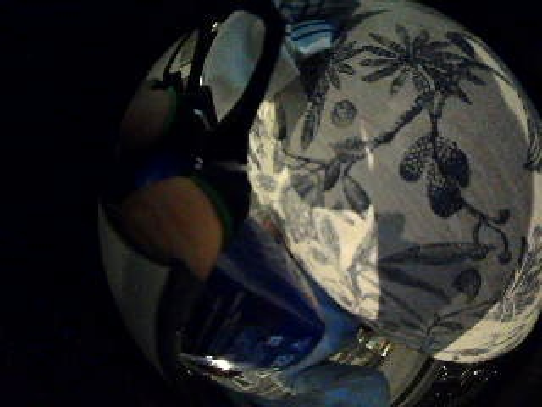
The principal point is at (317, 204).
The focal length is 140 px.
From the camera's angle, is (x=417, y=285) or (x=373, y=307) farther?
(x=373, y=307)

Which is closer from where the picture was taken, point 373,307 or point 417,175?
point 417,175

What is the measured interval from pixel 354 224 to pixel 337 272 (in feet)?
0.291

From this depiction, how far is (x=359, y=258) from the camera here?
120mm

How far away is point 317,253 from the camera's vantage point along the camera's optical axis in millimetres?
188

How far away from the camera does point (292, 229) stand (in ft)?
0.742

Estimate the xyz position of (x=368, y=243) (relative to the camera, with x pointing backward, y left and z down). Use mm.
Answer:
(-104, -41, 31)

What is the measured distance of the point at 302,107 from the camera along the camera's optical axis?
101 millimetres

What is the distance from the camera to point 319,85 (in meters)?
0.078

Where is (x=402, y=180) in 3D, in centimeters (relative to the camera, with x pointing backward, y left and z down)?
(-6.6, -4.6, -1.3)

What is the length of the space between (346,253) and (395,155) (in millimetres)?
105

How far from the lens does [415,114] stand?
0.044 m

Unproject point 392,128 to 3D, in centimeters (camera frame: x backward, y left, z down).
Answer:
(-5.7, -3.8, -4.0)

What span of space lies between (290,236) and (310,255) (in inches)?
2.34

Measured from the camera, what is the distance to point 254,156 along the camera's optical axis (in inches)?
9.56

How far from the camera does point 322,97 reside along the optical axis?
81 mm

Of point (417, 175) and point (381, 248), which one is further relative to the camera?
point (381, 248)

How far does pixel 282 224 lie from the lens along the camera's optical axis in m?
0.259

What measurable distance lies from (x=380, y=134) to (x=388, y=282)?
0.115 m

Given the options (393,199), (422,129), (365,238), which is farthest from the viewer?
(365,238)

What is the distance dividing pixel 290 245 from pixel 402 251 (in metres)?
0.227

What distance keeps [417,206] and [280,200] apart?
0.193 meters

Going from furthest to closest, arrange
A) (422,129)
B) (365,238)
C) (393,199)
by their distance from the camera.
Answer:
(365,238) > (393,199) > (422,129)
